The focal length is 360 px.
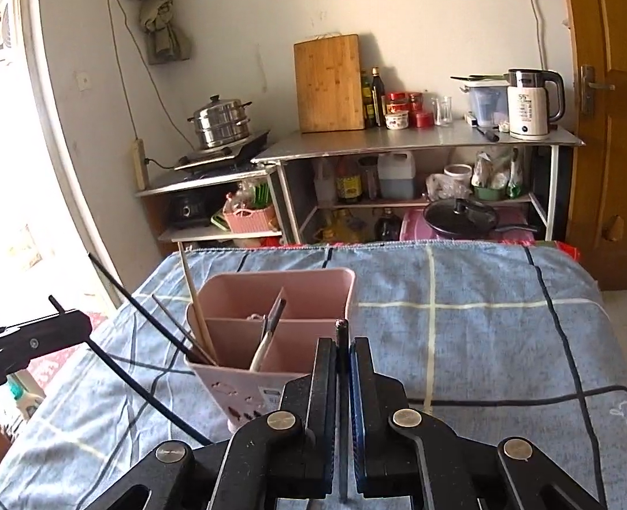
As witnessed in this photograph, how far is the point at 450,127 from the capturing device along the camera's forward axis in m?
1.288

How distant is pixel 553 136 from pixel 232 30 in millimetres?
1502

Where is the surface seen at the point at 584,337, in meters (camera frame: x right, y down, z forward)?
(0.311, 0.096, 0.316)

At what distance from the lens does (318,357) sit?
0.107m

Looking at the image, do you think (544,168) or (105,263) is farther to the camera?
(105,263)

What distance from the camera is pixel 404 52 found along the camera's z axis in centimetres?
133.7

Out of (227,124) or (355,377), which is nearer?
(355,377)

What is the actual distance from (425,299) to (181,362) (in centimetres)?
33.9

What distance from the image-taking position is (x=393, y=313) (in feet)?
1.471

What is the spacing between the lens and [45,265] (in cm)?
307.2

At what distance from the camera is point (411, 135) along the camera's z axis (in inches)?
49.01

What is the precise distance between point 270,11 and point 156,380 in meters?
1.632

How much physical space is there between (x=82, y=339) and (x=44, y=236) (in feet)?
13.113

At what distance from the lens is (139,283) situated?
1.573 meters

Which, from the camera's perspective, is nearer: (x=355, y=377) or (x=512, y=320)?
(x=355, y=377)

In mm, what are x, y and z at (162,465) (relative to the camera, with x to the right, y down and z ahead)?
(-34, 45, 62)

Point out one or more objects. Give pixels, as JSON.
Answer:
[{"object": "pale-handled utensil", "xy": [266, 340]}]

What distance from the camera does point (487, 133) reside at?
3.448 feet
